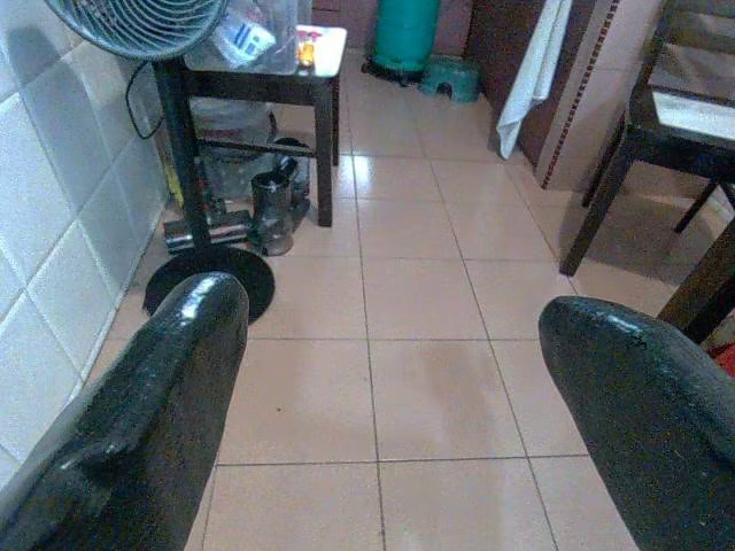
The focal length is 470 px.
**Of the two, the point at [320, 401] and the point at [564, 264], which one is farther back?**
The point at [564, 264], I'd say.

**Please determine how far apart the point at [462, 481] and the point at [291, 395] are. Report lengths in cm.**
Roughly 34.8 cm.

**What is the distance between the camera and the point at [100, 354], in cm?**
92.2 cm, roughly.

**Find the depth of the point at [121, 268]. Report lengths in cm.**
Close to 101.7 cm.

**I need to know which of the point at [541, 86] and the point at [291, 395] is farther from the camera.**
Probably the point at [541, 86].

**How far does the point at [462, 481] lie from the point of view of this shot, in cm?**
I'd say 80.9 cm.

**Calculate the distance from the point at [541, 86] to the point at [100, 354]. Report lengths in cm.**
roughly 139.9 cm

